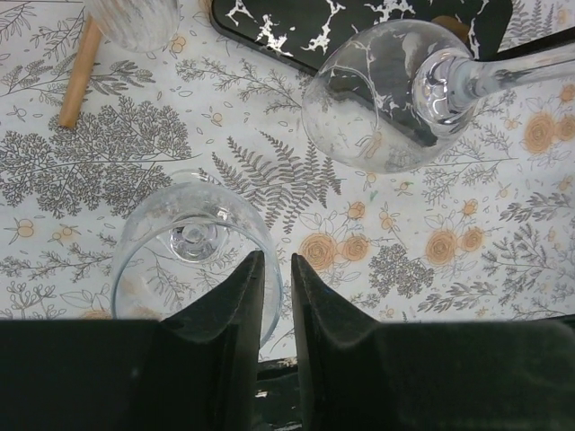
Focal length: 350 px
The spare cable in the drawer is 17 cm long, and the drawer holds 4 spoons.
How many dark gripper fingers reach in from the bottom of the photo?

There are two dark gripper fingers.

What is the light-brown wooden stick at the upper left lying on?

It is lying on a surface with a floral and leaf pattern.

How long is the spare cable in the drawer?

The spare cable is 17 cm long.

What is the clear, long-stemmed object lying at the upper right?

It is a wine glass.

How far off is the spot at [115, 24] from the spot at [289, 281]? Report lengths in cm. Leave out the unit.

25.4

